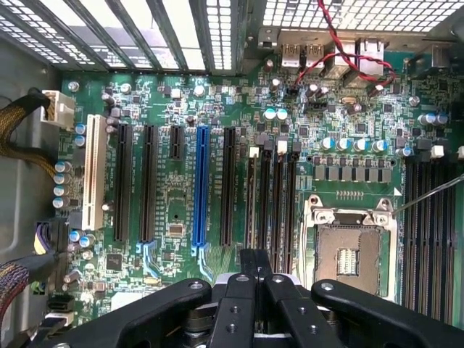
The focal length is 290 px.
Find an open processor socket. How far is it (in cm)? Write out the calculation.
Pixel: (351, 249)
Opposite edges: (300, 246), (396, 250)
Span in pixels = √((396 - 300)² + (250 - 246)²) = 96 px
Actual span ≈ 7.6 cm
Depth = focal length × actual span / span in pixels = 290 × 7.6 / 96 = 23.0 cm
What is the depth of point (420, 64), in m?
0.215
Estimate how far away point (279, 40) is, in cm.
20.5
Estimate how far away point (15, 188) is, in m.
0.192
